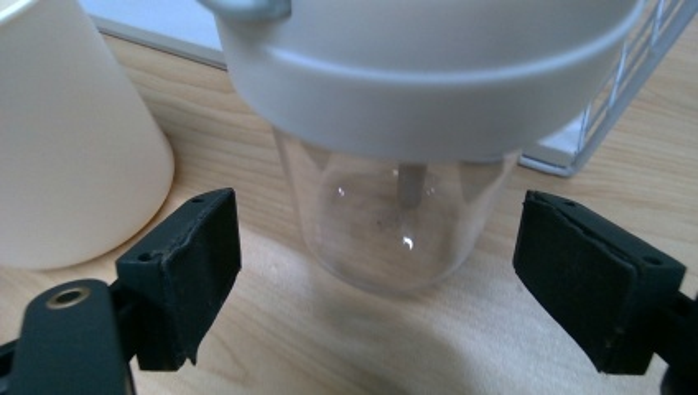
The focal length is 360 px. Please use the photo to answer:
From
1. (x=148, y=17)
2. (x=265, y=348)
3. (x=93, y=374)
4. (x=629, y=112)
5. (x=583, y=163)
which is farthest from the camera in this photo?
(x=148, y=17)

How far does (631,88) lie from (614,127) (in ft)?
0.242

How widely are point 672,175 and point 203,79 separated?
0.259 m

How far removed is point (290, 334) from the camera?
131mm

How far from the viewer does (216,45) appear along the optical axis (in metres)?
0.218

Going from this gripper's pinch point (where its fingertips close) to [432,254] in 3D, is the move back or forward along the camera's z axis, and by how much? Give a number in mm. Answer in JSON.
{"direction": "forward", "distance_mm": 36}

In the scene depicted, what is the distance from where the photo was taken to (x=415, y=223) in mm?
157

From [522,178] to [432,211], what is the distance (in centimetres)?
4.9

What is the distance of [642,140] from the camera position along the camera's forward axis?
0.182 metres

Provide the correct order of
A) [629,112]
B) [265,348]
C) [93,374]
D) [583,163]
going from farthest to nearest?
1. [629,112]
2. [583,163]
3. [265,348]
4. [93,374]

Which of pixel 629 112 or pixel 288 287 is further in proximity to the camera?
pixel 629 112

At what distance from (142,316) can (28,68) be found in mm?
88

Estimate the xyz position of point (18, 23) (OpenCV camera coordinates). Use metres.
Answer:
(-0.090, -0.047, 0.098)

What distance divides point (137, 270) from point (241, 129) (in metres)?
0.144

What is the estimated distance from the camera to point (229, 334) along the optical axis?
0.132 metres

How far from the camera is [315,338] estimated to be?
13.0 cm

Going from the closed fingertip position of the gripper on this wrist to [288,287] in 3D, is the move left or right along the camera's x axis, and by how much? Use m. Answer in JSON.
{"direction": "left", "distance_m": 0.032}

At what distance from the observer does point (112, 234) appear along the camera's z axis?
147 millimetres

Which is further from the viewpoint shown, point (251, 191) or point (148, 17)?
point (148, 17)

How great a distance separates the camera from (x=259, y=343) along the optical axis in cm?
13.0

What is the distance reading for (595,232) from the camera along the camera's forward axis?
72 mm

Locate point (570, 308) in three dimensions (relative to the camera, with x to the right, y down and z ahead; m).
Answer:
(0.048, 0.024, 0.077)

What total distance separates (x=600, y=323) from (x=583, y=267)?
11mm

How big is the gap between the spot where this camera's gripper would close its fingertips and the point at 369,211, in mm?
49

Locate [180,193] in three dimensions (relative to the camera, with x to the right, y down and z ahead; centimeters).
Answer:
(-8.1, -0.2, 17.2)

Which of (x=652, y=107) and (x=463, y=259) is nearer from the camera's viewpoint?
(x=463, y=259)

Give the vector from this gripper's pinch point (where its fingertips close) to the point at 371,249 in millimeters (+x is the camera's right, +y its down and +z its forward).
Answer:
(1, 15, 38)
